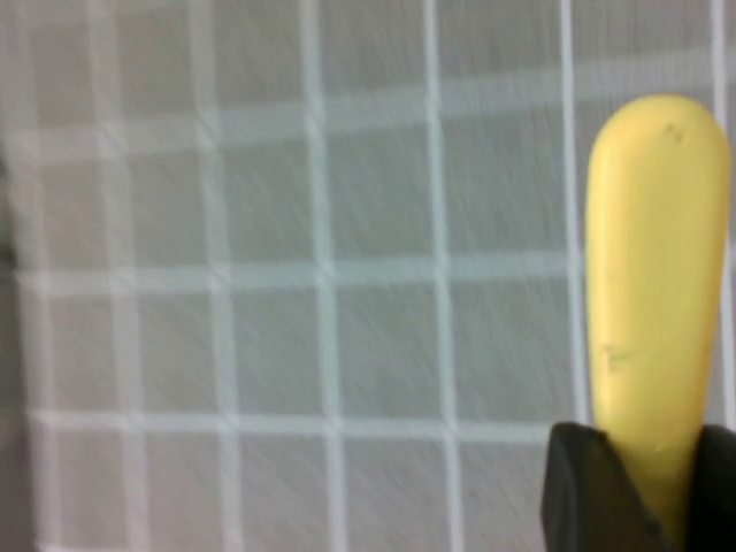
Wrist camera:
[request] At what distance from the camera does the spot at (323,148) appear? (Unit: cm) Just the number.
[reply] 26.4
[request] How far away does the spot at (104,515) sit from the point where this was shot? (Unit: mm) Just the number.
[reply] 296
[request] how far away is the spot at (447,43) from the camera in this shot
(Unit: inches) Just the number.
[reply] 9.5
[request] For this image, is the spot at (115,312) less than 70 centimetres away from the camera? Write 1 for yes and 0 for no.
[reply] 1
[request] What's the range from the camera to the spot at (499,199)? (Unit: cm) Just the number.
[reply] 23.8
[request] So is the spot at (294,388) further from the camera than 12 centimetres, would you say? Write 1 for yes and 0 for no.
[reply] 1
